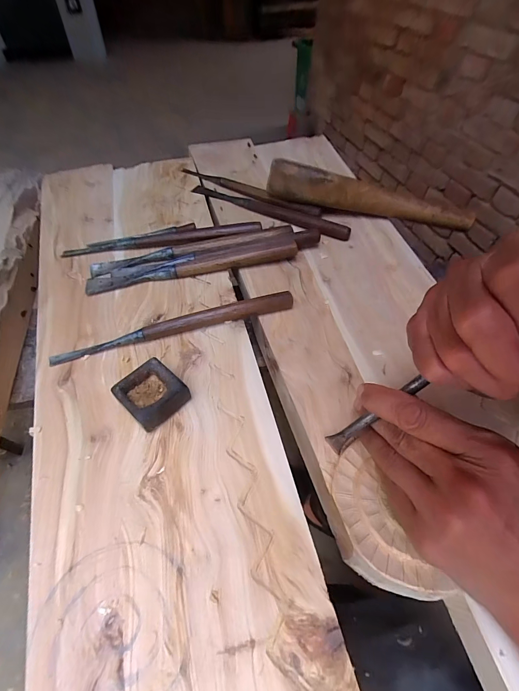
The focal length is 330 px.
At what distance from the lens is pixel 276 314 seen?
356 millimetres

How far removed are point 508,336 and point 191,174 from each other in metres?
0.532

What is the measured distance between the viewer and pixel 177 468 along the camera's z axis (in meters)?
0.263

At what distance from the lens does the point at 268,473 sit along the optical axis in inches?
10.23

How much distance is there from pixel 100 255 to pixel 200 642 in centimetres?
41.2

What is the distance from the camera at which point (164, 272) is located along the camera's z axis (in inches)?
15.22

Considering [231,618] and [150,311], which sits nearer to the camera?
[231,618]

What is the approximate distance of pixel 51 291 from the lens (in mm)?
392

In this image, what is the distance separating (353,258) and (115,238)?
31.5 centimetres

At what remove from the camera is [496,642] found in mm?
198

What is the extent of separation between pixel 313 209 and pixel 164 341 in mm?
279

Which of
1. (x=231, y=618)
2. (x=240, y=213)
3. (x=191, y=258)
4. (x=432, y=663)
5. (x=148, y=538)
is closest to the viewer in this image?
(x=231, y=618)

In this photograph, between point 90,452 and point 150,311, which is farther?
point 150,311

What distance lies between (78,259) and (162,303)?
0.491 feet

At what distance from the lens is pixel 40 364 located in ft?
1.069

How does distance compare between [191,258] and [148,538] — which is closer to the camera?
[148,538]

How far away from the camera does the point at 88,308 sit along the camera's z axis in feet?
1.220

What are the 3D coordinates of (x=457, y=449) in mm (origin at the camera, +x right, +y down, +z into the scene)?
(112, 59, 187)

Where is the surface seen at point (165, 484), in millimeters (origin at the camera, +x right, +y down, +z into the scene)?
(-73, 108, 256)

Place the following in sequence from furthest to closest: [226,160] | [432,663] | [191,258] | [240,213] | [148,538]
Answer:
1. [226,160]
2. [240,213]
3. [191,258]
4. [432,663]
5. [148,538]

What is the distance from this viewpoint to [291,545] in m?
0.230

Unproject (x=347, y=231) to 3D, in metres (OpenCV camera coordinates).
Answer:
(0.114, -0.148, 0.426)

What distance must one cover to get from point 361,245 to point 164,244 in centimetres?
25.7
